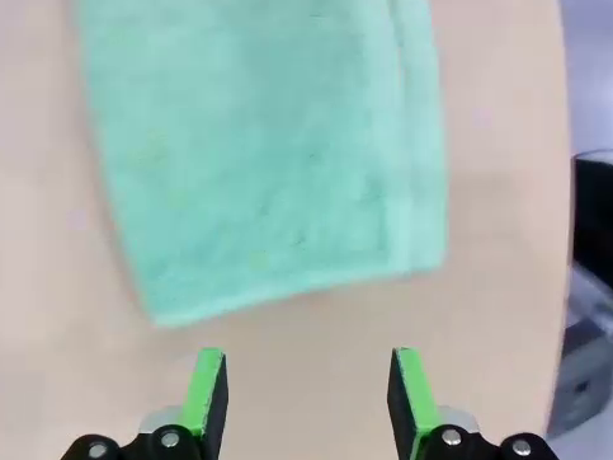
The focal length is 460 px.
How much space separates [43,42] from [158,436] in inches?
8.30

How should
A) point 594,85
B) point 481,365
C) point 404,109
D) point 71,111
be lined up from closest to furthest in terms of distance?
point 71,111
point 404,109
point 481,365
point 594,85

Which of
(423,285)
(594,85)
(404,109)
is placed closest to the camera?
(404,109)

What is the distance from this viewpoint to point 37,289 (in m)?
0.23

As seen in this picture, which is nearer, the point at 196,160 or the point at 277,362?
the point at 196,160

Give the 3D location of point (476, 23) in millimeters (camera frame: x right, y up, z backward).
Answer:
(103, 127, -248)

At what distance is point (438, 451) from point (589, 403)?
3.974ft

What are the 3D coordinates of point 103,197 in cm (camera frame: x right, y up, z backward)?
(-10.8, 1.8, -22.9)

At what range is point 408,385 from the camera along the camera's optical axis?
121 mm

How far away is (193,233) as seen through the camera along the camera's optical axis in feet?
0.79

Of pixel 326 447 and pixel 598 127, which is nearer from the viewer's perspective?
pixel 326 447

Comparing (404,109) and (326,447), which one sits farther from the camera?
(326,447)

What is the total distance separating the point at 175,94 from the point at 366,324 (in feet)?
0.56

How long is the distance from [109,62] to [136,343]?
0.518ft

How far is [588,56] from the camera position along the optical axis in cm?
125.0

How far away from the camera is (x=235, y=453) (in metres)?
0.28

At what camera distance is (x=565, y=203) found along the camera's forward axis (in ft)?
0.95

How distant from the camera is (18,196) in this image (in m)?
0.22

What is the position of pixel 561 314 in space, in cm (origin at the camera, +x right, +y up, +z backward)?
(19.5, -6.1, -31.0)

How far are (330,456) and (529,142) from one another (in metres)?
0.25

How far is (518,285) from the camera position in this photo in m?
0.29

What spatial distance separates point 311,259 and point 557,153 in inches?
7.23

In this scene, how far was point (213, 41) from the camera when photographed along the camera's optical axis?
0.22 meters
